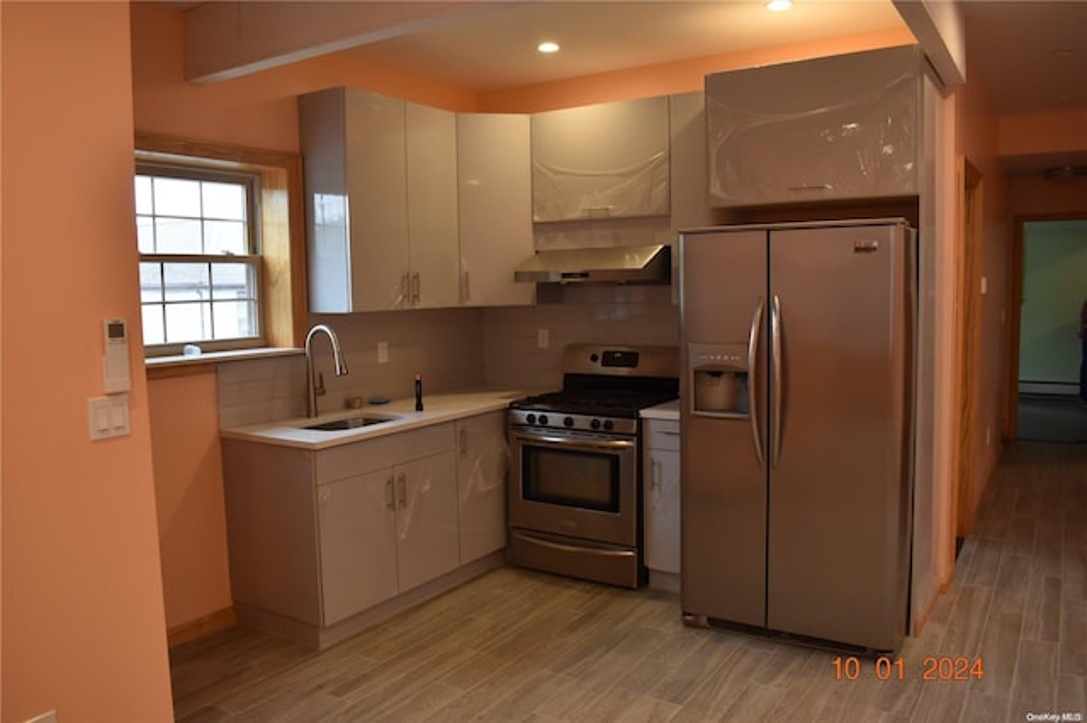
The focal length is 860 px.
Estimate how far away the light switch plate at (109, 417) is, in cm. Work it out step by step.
Opposite edges: (108, 395), (108, 439)
Physical span ~ 12.3 cm
Span in the image = 439 - 395 = 44 px
Distance from the camera = focal length * physical span / span in the image = 860 * 12.3 / 44 = 240.4 cm
